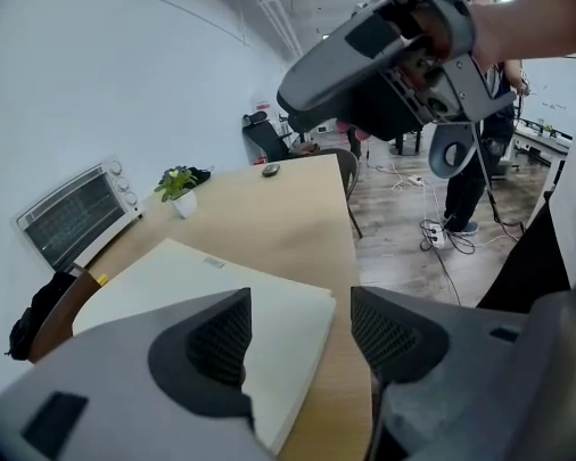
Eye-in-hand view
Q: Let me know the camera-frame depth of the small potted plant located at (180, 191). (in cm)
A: about 45.1 cm
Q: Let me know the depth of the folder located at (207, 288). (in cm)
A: about 18.8 cm
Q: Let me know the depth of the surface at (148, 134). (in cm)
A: about 76.9 cm
